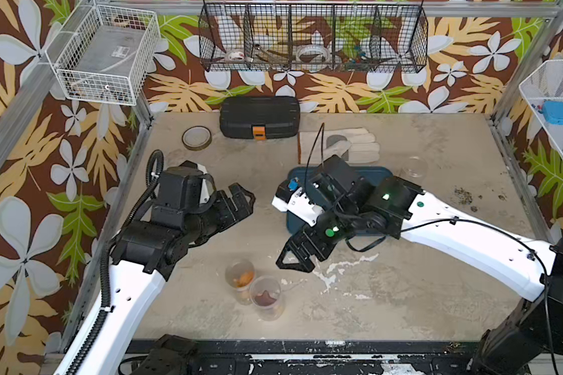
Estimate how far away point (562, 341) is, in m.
0.446
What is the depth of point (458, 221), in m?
0.491
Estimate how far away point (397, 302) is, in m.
0.860
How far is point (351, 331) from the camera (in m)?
0.821
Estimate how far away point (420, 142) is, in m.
1.174
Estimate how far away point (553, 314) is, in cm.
42.2
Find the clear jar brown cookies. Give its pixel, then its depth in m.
(268, 297), 0.794 m
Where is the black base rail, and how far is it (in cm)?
(431, 368), 77.0 cm
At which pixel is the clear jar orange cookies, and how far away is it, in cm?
(241, 276), 82.5 cm
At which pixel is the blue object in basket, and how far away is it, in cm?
(557, 113), 87.7 cm
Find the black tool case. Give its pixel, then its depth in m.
(263, 117), 1.151 m
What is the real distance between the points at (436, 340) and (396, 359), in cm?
10.3
